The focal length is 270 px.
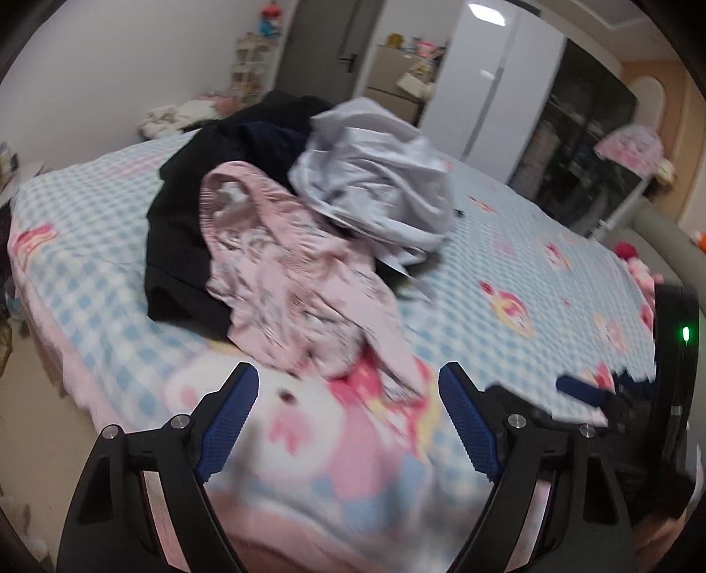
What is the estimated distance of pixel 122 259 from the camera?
0.256 metres

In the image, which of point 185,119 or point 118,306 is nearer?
point 118,306

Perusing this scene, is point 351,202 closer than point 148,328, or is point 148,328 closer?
point 148,328

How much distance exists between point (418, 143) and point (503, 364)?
0.332m

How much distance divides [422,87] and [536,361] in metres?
1.999

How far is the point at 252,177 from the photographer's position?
0.953ft

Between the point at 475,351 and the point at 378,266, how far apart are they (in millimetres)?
168

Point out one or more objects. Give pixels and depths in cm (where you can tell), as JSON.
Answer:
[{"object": "grey padded headboard", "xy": [662, 238]}, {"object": "metal handle", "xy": [351, 61], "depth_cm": 185.1}, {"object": "arched niche", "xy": [652, 97]}, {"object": "dark glass-fronted wardrobe", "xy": [587, 146]}, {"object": "plain pale wall", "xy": [132, 66]}]

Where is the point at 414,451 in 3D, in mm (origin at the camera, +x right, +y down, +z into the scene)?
(54, 125, 187)

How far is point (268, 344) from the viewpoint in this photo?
21.9 centimetres

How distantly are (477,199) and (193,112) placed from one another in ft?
5.946

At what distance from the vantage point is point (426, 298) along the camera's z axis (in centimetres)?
35.3

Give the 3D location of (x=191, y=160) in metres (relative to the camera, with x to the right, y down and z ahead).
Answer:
(-0.197, -0.170, 0.276)

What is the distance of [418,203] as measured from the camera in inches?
13.20

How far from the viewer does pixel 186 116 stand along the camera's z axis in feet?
4.239

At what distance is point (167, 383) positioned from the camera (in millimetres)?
154

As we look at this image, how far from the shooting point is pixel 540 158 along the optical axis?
1.488 meters

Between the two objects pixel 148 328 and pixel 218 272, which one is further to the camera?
pixel 218 272
